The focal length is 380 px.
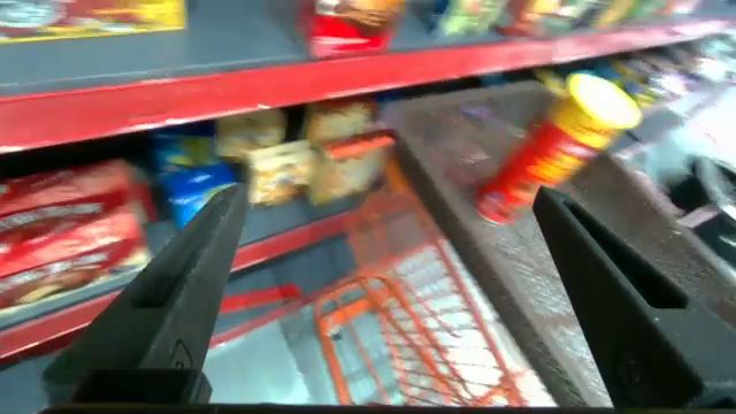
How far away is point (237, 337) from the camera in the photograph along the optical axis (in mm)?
1018

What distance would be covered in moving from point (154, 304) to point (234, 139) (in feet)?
2.05

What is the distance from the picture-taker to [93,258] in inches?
21.69

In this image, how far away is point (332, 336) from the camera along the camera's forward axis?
1.05 m

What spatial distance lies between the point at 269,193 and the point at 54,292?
35.9cm

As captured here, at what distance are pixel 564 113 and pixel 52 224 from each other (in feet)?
2.19

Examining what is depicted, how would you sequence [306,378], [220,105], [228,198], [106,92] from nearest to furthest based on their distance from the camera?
1. [228,198]
2. [106,92]
3. [220,105]
4. [306,378]

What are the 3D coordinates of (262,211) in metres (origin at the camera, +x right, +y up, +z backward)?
(-0.201, -0.005, -0.744)

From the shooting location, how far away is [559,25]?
62.0 centimetres

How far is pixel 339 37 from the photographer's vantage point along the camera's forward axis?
0.39 metres

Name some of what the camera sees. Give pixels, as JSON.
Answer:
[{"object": "orange wire cart", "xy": [391, 311]}]

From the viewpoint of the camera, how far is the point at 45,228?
0.52 meters

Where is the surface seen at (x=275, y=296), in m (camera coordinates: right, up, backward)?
(-0.243, -0.239, -1.028)

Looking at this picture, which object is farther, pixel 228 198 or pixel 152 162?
pixel 152 162

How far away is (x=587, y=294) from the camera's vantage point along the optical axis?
9.5 centimetres

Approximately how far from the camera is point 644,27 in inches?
32.15

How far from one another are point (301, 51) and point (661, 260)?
0.60 metres

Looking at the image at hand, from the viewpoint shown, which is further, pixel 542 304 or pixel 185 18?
pixel 542 304
